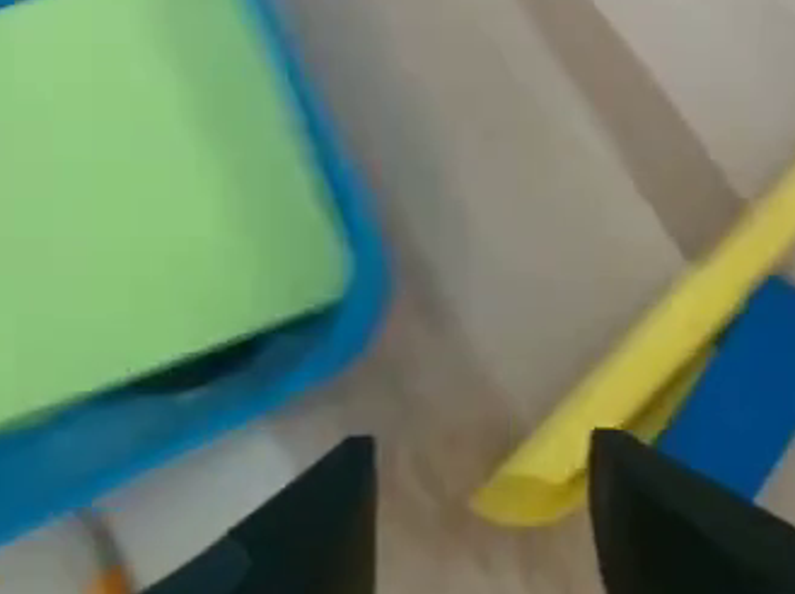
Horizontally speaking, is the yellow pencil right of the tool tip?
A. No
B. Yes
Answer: B
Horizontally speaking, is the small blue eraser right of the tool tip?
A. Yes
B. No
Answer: A
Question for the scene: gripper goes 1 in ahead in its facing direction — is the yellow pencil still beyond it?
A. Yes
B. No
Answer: A
